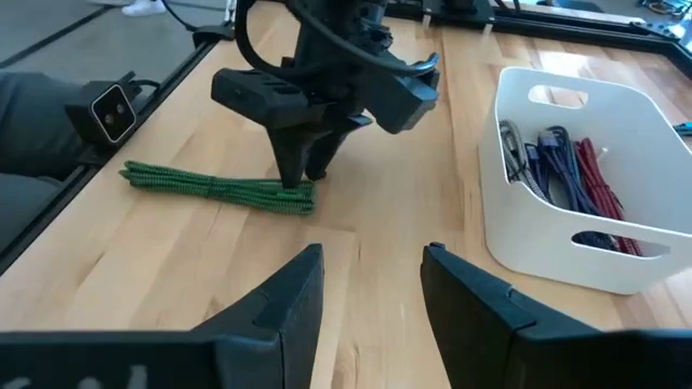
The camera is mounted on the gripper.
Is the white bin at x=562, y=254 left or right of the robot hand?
For the white bin at x=562, y=254, it's right.
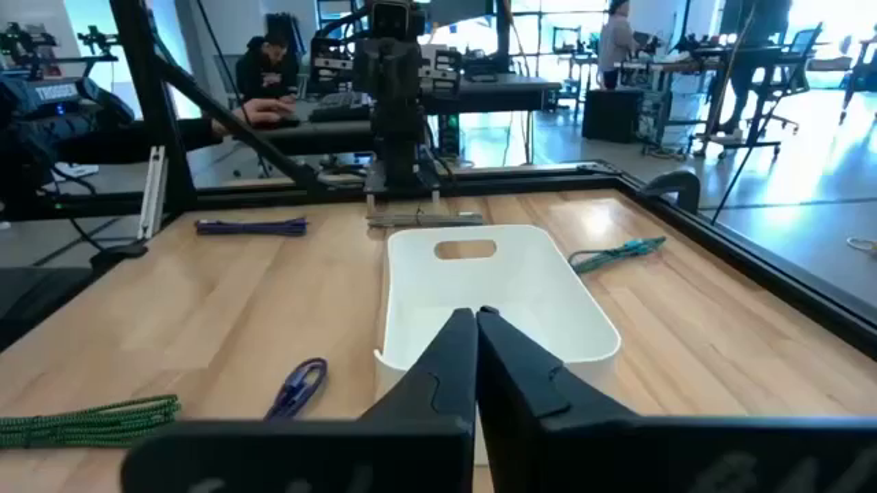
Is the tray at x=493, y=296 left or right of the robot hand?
For the tray at x=493, y=296, it's right.
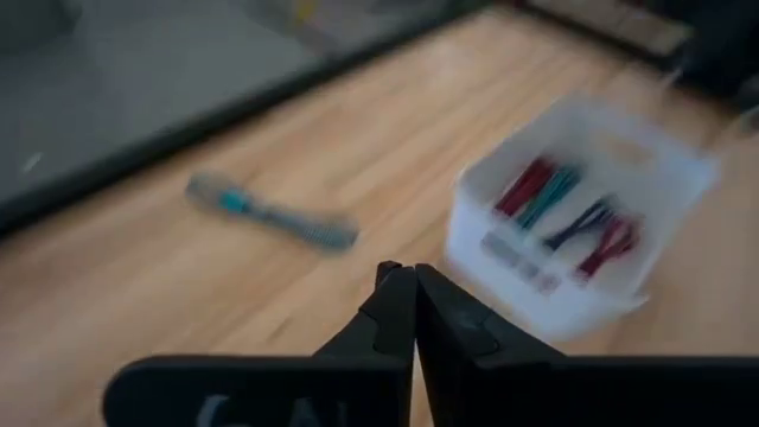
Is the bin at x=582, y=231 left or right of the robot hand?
For the bin at x=582, y=231, it's right.
